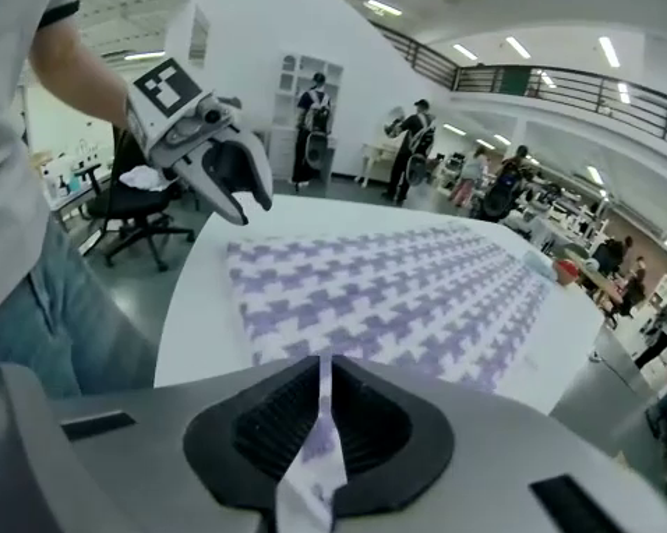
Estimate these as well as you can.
[request] Quick sanity check: the point at 503,311 more than 600 mm out from the camera?
[reply] no
[request] Give me the range from the camera to the point at 445,293. A rough figure will do.
[reply] 274 mm
[request] The point at 242,350 vs the point at 423,243: is the first one nearer the camera?
[reply] yes
[request] Distance of the point at 216,327 from camera < 100 mm?
[reply] no
[request] From this vantage point, how far off is the point at 281,377? A rough figure will do.
[reply] 82 mm
[request] Depth reading at the point at 408,254? A rough figure will do.
[reply] 336 mm
